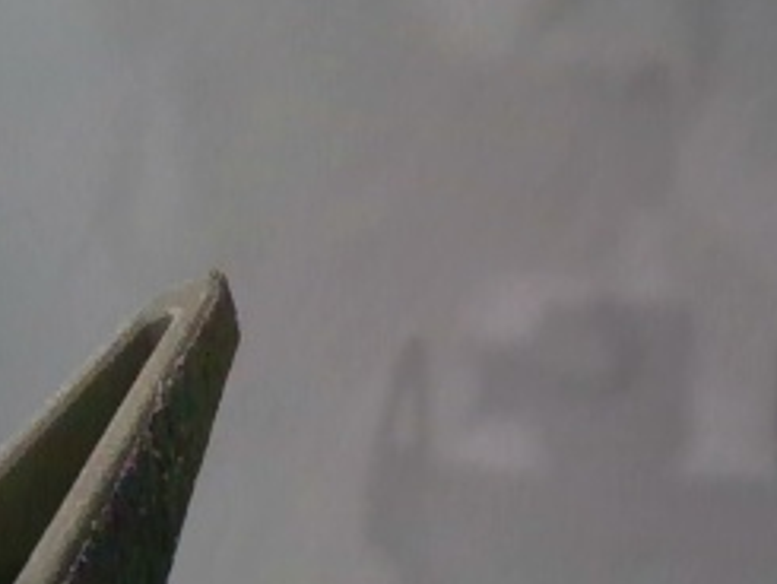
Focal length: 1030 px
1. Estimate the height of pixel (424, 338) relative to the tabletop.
0 mm
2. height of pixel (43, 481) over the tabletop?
196 mm
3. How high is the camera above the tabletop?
285 mm
